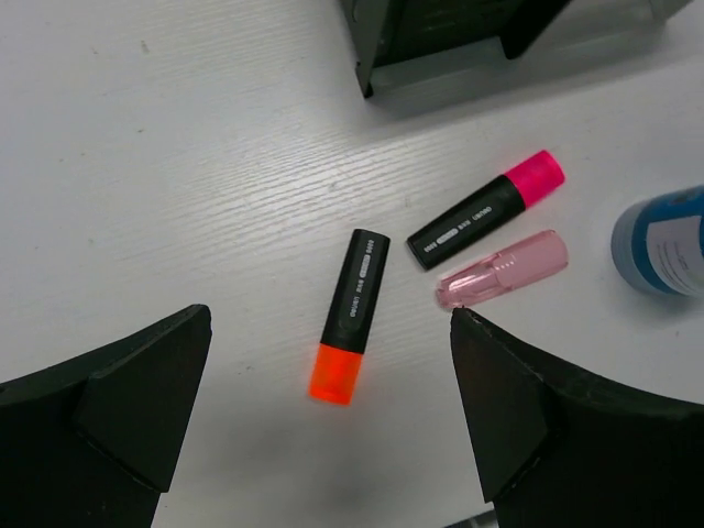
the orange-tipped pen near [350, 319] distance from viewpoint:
26 centimeters
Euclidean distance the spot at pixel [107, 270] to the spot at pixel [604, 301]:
32 centimeters
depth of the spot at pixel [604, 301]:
28 centimeters
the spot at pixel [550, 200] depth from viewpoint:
28 centimeters
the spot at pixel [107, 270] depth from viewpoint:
26 centimeters
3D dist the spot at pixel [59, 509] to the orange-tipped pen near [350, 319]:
19 centimeters
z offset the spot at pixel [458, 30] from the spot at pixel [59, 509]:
18 centimeters
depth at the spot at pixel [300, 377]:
27 centimeters
